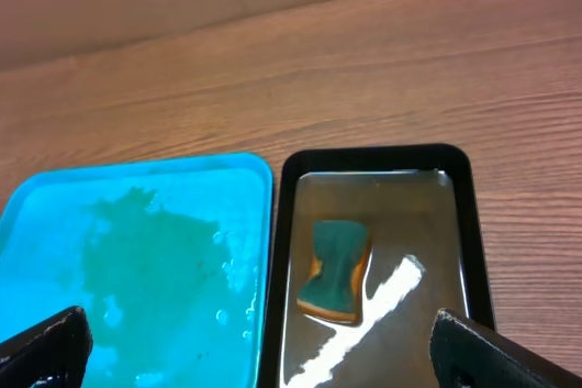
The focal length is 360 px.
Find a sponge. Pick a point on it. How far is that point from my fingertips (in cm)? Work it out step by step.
Where the fingertips would meet: at (257, 327), depth ≈ 9.5 cm
Sponge: at (331, 291), depth ≈ 32.9 cm
Ahead = object depth − fingertip depth = 32.9 − 9.5 = 23.4 cm
Right of the fingertips ≈ 6.8 cm
Down from the fingertips ≈ 5.3 cm
Straight-line distance = √(ahead² + right² + down²) = √(23.4² + 6.8² + 5.3²) = 24.9 cm
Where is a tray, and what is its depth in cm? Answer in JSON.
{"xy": [131, 241], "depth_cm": 45.4}
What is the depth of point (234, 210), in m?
0.434
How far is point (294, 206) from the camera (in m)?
0.413
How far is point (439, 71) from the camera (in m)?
0.455
